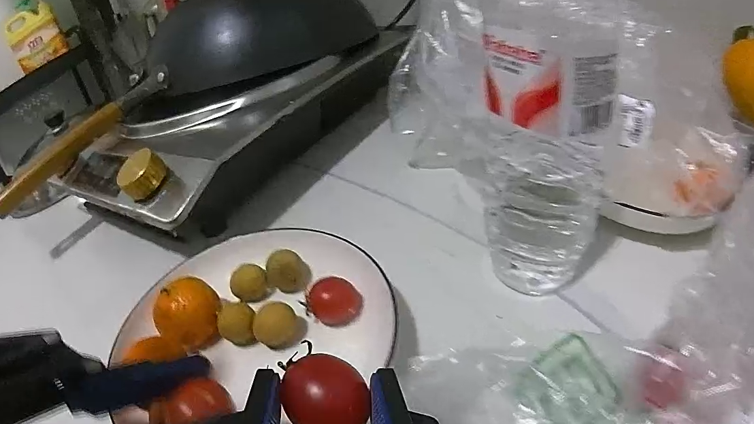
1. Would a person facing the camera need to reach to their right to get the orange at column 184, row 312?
yes
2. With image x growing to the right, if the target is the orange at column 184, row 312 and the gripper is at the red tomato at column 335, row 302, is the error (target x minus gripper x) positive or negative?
negative
